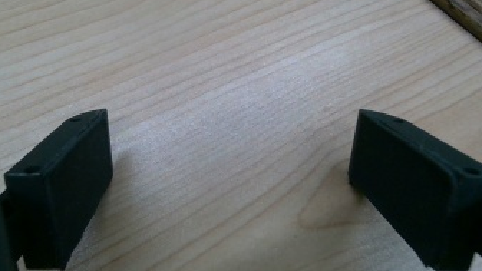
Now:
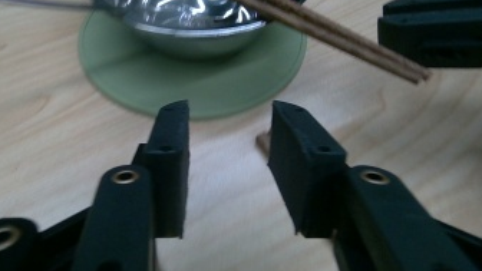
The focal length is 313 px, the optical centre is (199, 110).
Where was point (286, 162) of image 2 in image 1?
on the gripper
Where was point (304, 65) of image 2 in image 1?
out of view
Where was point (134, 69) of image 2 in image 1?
out of view
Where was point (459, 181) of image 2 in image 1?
out of view
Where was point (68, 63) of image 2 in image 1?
out of view
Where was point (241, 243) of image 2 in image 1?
out of view
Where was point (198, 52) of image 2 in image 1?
out of view
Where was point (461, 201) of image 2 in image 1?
out of view
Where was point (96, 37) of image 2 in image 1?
out of view
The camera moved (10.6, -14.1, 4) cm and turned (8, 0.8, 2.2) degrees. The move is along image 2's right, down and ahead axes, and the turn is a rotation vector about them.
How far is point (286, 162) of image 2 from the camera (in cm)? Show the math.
In image 1: it moves with the camera, so can't triangulate
Depth ≈ 8.4 cm
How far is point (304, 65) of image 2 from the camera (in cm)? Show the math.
In image 1: out of view, so can't triangulate
Depth ≈ 20.6 cm
